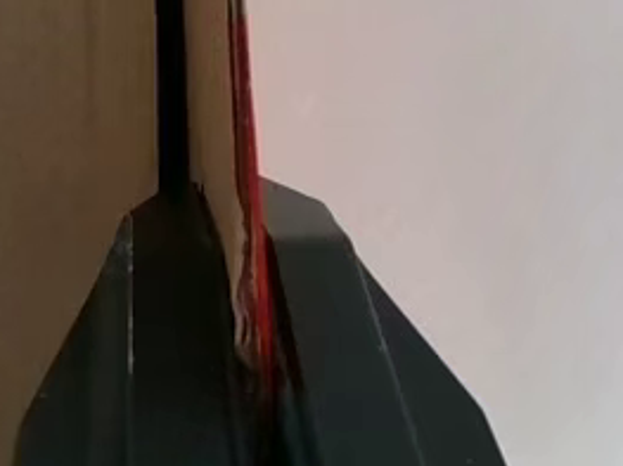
From where the picture was taken, the spot at pixel (193,313) is about 70 mm away.
As the crow flies, the spot at pixel (98,8) to the spot at pixel (48,419) is 54 mm.
The spot at pixel (48,419) appears at a camera distance of 64 mm.
In this image, the depth of the spot at pixel (46,117) is roughly 103 mm.
From the viewpoint of this photo, the spot at pixel (318,282) is 71 mm away.
